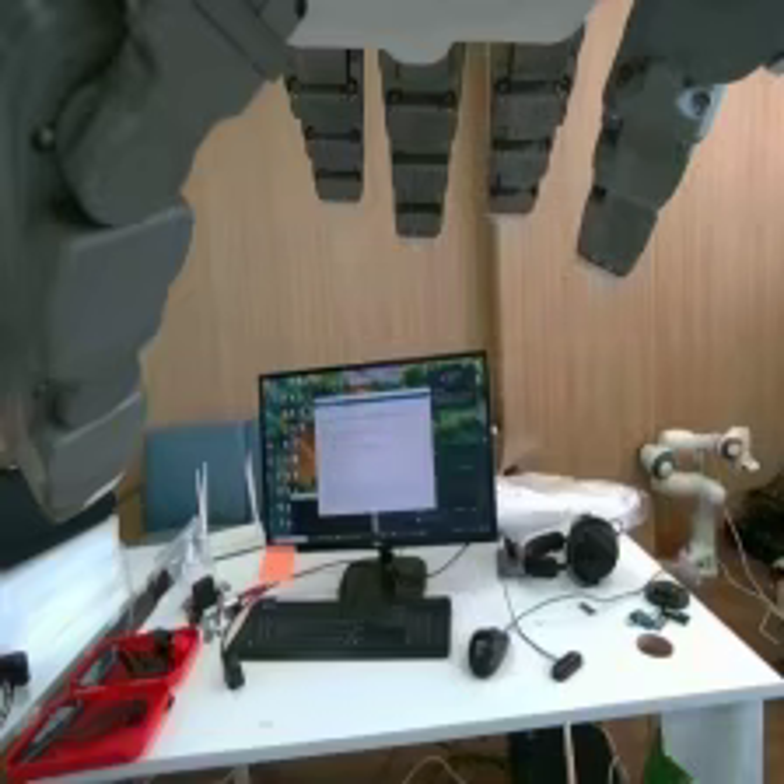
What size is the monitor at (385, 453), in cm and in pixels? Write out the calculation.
Actual size ≈ 53.2 cm
Edges: (264, 460), (491, 448)
Size in the image = sqrt((491 - 264)^2 + (460 - 448)^2) = 227 px
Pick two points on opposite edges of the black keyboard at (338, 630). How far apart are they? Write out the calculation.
Actual size ≈ 43.8 cm
Edges: (239, 630), (449, 630)
Size in the image = 449 - 239 = 210 px
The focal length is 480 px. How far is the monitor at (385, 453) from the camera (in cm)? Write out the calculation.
Depth = focal length * actual size / size in the image = 480 * 53.2 / 227 = 112.5 cm
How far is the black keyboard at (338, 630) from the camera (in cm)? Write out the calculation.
Depth = focal length * actual size / size in the image = 480 * 43.8 / 210 = 100.1 cm
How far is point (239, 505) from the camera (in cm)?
250.2
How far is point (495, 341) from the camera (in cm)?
277.4
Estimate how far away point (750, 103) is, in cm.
270.5
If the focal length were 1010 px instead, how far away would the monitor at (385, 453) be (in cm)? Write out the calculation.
Depth = focal length * actual size / size in the image = 1010 * 53.2 / 227 = 236.7 cm
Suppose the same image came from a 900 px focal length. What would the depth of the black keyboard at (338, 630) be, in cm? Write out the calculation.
Depth = focal length * actual size / size in the image = 900 * 43.8 / 210 = 187.7 cm
